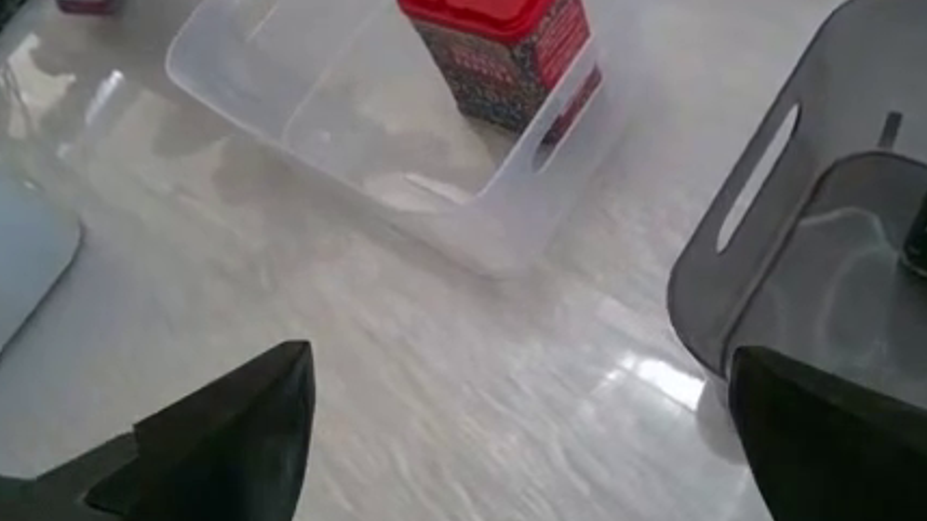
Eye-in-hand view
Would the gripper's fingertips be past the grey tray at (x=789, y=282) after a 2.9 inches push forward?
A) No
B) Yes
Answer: A
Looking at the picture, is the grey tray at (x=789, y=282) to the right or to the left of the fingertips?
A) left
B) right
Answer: B
